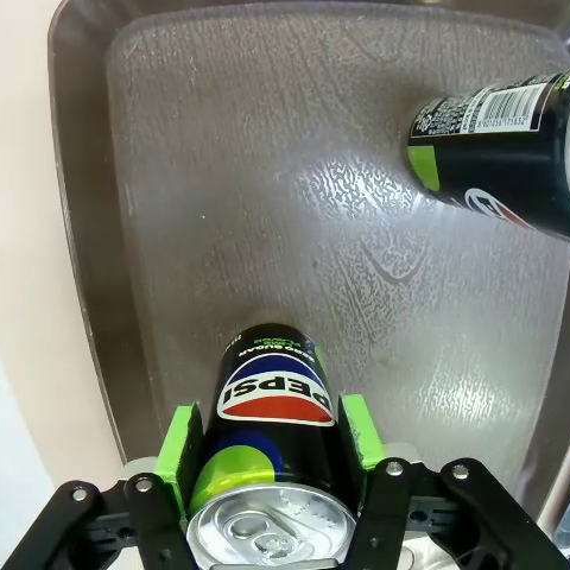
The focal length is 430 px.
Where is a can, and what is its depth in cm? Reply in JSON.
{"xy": [268, 507], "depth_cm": 10.3}
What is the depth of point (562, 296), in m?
0.214
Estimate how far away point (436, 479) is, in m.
0.101
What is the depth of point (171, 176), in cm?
19.4
